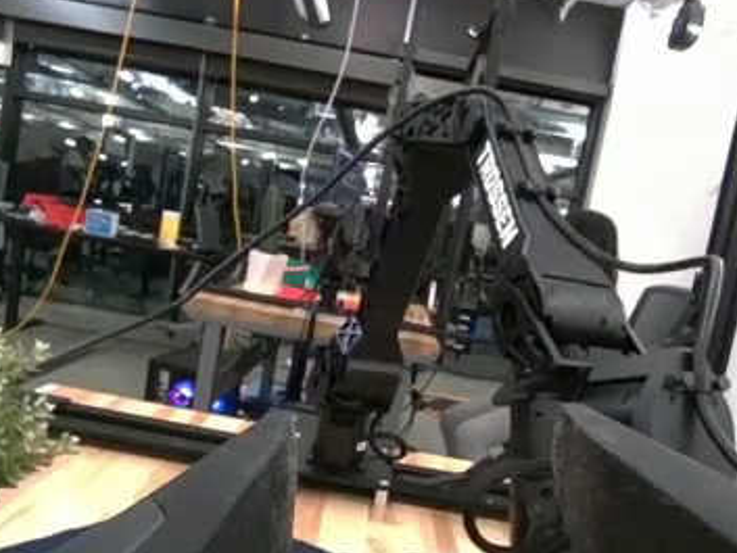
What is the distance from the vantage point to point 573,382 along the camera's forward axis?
0.390 meters

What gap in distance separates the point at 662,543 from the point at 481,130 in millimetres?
506

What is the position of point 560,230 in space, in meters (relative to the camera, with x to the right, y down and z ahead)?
(0.135, -0.032, 0.481)

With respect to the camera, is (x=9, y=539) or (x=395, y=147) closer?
(x=9, y=539)

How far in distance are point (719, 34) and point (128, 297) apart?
3.913 metres

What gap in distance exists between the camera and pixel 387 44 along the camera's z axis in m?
4.369

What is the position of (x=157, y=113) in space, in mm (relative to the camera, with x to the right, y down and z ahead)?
(-1332, -1023, 4313)

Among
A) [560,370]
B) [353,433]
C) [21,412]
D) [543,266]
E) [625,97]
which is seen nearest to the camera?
[21,412]

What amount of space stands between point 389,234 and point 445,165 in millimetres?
85

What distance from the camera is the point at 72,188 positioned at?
425.7 cm

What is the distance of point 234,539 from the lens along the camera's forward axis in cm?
7.0

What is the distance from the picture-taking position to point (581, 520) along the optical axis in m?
0.093

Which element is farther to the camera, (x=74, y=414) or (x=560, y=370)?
(x=74, y=414)

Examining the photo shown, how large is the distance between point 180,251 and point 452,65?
81.19 inches

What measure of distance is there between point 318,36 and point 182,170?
3.931 feet

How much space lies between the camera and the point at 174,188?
4.328m

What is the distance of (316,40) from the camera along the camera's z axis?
4334 millimetres

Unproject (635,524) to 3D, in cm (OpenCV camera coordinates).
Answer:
(3.1, 2.9, 7.8)

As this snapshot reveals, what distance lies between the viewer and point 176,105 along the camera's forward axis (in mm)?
4319

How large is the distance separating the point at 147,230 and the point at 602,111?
10.028 ft

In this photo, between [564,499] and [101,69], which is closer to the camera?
[564,499]

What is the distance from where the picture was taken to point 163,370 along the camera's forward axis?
2587 millimetres

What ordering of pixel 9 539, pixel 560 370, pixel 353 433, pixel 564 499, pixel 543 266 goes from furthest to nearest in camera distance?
1. pixel 353 433
2. pixel 9 539
3. pixel 543 266
4. pixel 560 370
5. pixel 564 499
